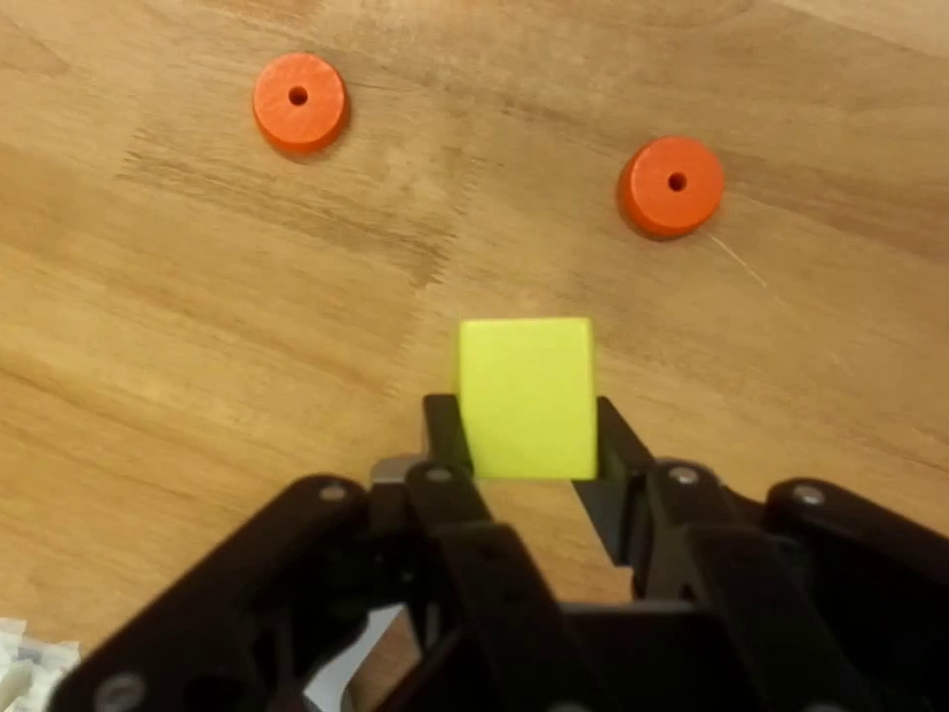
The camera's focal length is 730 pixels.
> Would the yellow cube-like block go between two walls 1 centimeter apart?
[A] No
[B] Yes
A
